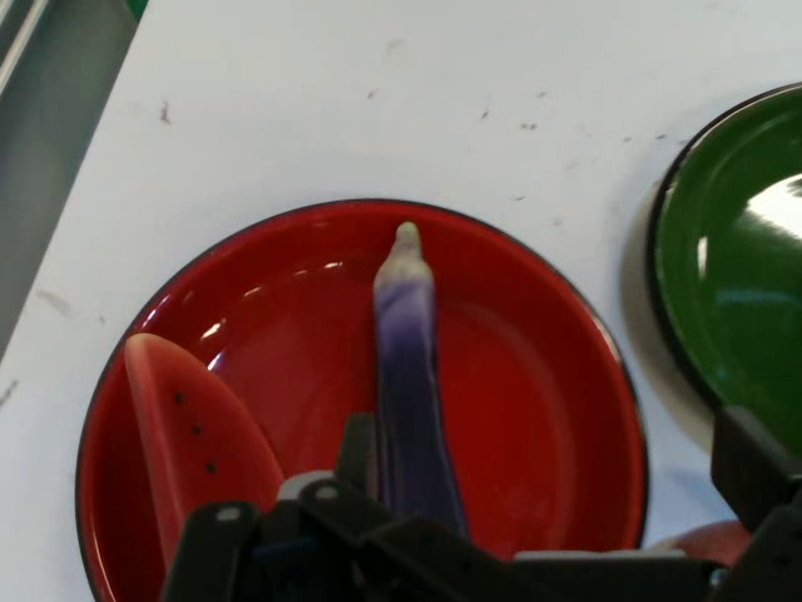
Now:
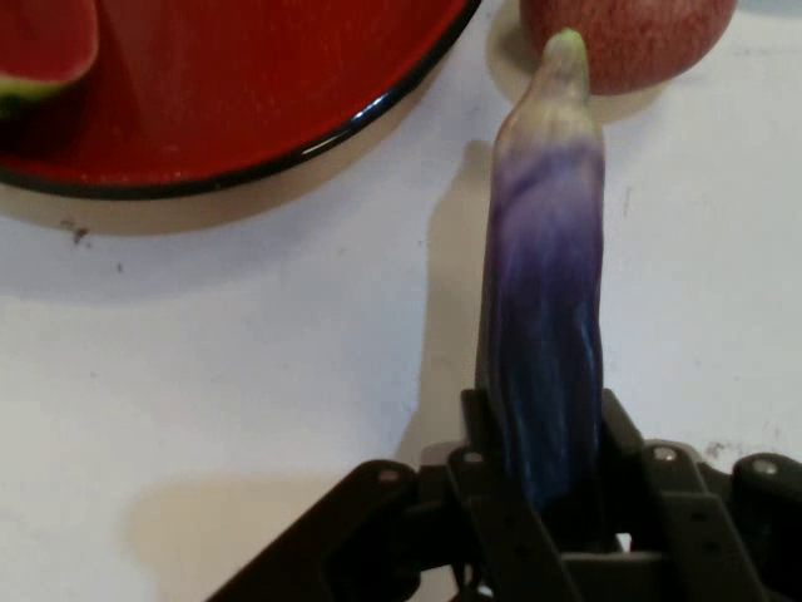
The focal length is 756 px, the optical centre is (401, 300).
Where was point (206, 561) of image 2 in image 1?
out of view
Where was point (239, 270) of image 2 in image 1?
out of view
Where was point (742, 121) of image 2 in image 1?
out of view
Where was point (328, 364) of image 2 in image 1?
out of view
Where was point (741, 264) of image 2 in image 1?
out of view
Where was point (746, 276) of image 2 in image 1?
out of view
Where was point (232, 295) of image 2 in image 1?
out of view
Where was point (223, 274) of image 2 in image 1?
out of view
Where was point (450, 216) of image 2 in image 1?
out of view
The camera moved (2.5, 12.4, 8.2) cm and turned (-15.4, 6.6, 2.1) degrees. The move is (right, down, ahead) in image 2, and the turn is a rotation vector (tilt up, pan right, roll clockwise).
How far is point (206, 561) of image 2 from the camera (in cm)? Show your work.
In image 1: out of view, so can't triangulate
Depth by eye ≈ 23.8 cm
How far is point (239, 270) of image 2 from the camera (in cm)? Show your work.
In image 1: out of view, so can't triangulate
Depth by eye ≈ 25.5 cm
